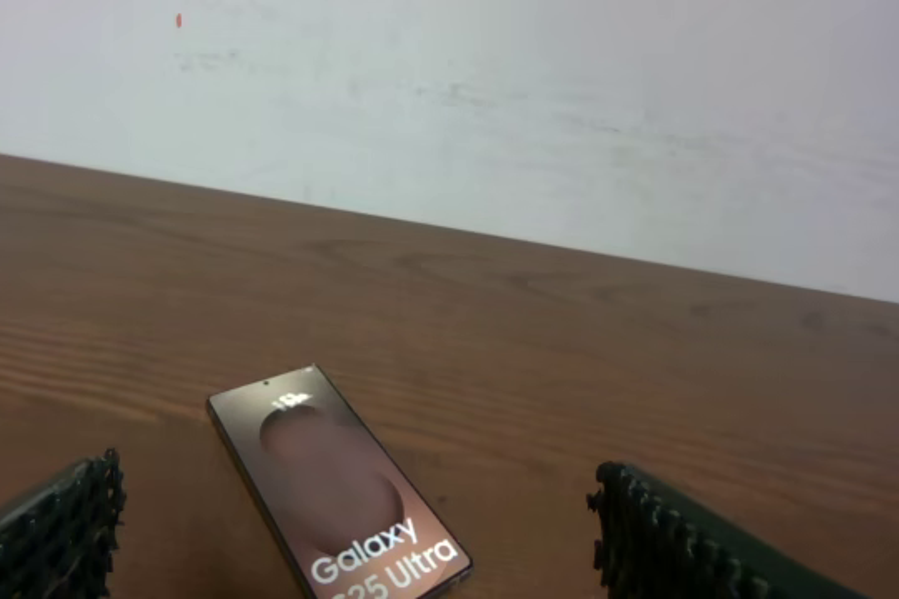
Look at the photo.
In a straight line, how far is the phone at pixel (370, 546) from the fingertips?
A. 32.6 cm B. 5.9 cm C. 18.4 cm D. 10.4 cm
C.
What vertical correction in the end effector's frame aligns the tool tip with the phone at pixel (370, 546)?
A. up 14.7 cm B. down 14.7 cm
B.
